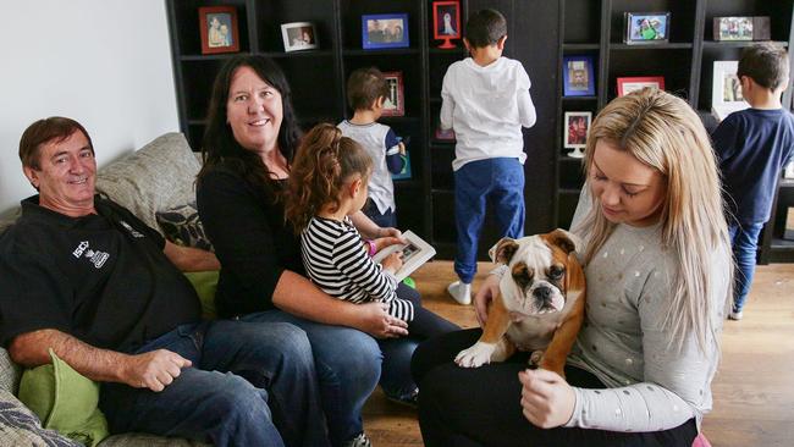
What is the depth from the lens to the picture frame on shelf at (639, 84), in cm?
376.6
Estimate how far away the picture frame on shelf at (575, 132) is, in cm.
380.5
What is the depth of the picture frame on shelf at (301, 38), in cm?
376.0
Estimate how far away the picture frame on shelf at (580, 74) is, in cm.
374.4
